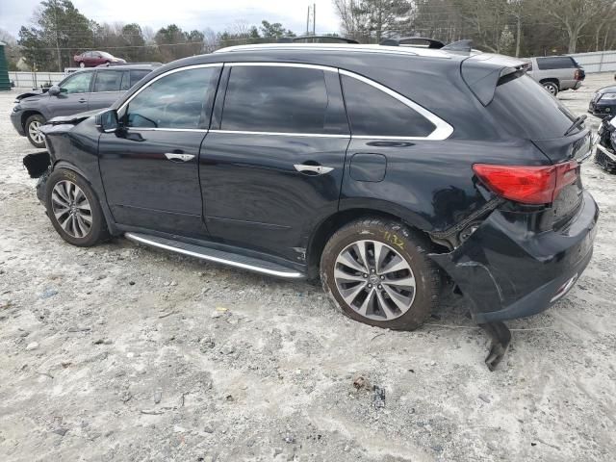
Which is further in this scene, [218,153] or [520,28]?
[520,28]

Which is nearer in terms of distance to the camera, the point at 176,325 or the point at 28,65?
the point at 176,325

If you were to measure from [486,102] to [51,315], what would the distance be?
330 centimetres

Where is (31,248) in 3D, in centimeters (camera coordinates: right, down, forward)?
(-270, 17, 482)

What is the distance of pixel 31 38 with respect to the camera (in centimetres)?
5119

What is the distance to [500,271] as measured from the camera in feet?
9.21

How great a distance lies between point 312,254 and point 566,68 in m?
20.0

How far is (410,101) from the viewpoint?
3006mm

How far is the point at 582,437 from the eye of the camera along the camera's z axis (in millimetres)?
2459

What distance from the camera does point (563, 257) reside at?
279 centimetres

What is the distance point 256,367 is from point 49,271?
2.38m

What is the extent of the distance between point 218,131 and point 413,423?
240 centimetres

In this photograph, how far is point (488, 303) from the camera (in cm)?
290

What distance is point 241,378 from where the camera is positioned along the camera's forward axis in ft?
9.62

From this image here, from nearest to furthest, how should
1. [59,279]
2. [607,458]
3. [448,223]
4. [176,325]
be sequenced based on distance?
[607,458], [448,223], [176,325], [59,279]

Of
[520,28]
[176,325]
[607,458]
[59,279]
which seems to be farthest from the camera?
[520,28]

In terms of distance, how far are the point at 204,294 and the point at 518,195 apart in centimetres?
243

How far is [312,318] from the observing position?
3570 millimetres

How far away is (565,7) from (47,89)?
145 ft

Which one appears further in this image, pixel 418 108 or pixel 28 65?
pixel 28 65

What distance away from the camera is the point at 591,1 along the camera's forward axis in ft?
135

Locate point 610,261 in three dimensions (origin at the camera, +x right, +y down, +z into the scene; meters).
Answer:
(2.70, 0.27, 4.41)

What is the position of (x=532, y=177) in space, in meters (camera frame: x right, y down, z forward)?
(1.20, -0.29, 2.65)
